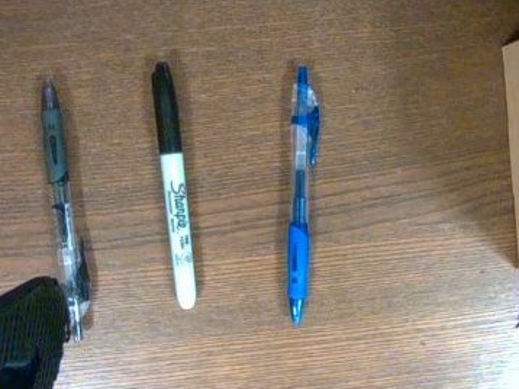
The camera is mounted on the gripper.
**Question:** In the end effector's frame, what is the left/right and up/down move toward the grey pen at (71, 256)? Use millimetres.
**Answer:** 127 mm left and 102 mm down.

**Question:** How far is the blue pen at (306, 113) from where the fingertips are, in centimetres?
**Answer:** 17.6 cm.

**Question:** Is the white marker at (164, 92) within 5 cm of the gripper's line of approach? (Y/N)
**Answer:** N.

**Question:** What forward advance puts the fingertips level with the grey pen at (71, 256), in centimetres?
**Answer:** 13.3 cm.

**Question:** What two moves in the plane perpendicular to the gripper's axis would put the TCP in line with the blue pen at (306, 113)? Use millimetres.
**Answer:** 3 mm right and 34 mm down.

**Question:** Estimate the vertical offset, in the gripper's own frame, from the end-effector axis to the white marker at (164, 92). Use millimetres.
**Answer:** 21 mm down.

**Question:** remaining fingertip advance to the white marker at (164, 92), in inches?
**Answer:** 6.8 in.

